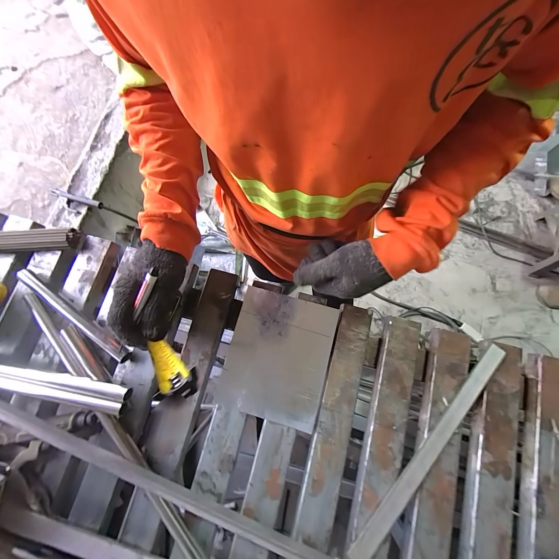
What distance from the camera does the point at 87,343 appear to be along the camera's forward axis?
39.3cm

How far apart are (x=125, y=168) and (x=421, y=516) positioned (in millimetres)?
1487

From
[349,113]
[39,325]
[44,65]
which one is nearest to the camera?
[349,113]

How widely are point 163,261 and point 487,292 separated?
5.172 ft

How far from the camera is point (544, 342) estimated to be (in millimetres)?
1177

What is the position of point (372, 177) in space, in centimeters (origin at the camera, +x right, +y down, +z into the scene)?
(10.3, -11.3, 27.6)

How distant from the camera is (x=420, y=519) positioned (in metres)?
0.336

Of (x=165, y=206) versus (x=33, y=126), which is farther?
(x=33, y=126)

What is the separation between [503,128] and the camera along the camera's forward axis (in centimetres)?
25.2

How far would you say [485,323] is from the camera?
1237 mm

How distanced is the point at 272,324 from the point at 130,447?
0.263 m

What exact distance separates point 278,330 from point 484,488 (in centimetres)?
35.3

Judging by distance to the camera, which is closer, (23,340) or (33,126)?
(23,340)

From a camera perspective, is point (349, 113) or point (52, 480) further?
point (52, 480)

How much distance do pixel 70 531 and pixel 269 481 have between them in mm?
262

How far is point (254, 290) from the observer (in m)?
0.402

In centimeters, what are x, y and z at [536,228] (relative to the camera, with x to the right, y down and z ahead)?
(137.6, -27.3, 133.9)

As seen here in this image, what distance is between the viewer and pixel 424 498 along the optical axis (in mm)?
342

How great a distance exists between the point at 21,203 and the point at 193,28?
1.495m

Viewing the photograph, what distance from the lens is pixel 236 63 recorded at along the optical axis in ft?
0.582

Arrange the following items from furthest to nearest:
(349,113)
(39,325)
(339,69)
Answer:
1. (39,325)
2. (349,113)
3. (339,69)

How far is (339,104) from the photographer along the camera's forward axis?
186 millimetres

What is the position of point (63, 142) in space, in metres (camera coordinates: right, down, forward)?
(-1.063, -0.676, 1.227)
